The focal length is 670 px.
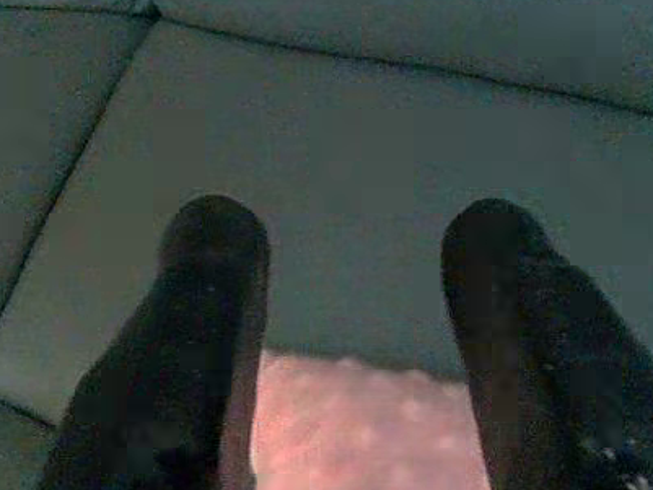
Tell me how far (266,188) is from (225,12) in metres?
0.141

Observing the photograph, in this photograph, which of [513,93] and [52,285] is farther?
[513,93]

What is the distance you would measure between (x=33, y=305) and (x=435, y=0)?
0.923 ft

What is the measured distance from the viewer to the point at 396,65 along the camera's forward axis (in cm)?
42.3

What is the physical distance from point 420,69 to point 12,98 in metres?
0.252

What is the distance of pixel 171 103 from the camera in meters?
0.391

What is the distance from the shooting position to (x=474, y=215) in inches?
3.78

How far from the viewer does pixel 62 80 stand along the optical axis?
0.390 metres

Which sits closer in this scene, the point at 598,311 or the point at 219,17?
the point at 598,311

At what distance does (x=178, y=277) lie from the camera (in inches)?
2.97

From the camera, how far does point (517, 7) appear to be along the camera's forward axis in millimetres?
387

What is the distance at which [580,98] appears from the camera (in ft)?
1.402

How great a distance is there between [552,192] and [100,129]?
0.263 m

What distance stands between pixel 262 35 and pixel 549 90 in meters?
0.192

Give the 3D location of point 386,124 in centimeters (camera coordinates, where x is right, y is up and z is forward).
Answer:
(3.6, 7.2, 39.2)

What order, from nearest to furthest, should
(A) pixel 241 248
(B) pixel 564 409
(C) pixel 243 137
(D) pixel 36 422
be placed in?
(B) pixel 564 409
(A) pixel 241 248
(D) pixel 36 422
(C) pixel 243 137

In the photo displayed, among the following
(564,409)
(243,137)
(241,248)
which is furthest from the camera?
(243,137)

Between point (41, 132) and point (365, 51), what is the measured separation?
0.667 feet

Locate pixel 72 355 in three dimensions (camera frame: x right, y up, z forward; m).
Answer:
(-0.115, -0.050, 0.300)

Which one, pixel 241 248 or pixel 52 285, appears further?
pixel 52 285

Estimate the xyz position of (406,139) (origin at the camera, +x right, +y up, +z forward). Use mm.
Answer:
(47, 63, 386)

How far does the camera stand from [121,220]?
343mm

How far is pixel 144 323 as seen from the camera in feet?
0.223
